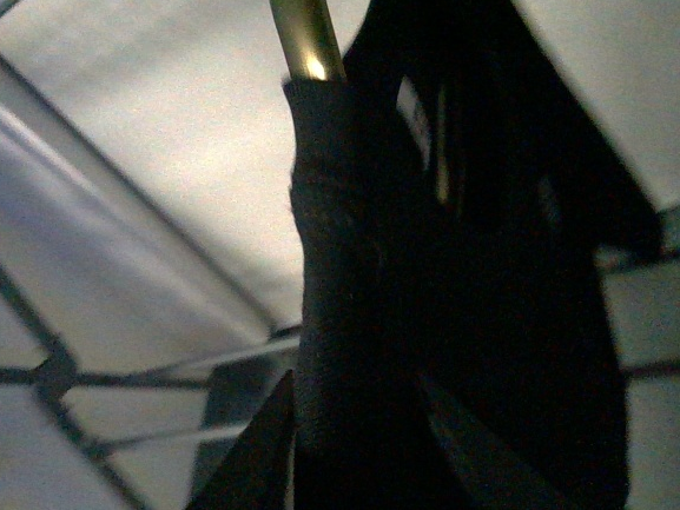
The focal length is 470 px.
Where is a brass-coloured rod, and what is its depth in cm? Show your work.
Pixel: (303, 22)
Edge pixels: (280, 39), (331, 26)
Apparent size = sqrt((331 - 280)^2 + (39 - 26)^2) = 53 px
Physical size: about 1.1 cm
Distance from the camera = focal length * physical size / apparent size = 470 * 1.1 / 53 = 9.8 cm
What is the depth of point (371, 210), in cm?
8.7
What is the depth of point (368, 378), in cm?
8.2
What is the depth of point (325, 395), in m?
0.079
